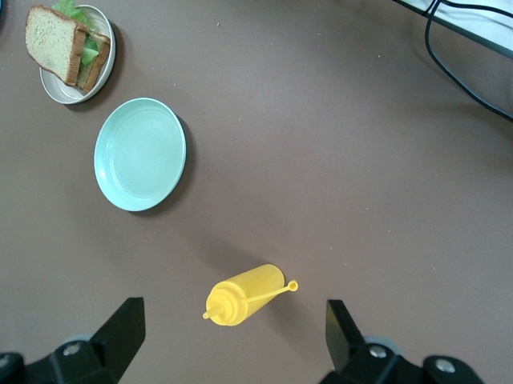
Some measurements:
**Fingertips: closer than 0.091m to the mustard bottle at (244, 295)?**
No.

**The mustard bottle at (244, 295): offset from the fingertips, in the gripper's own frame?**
Left 0.002m, down 0.067m and forward 0.158m.

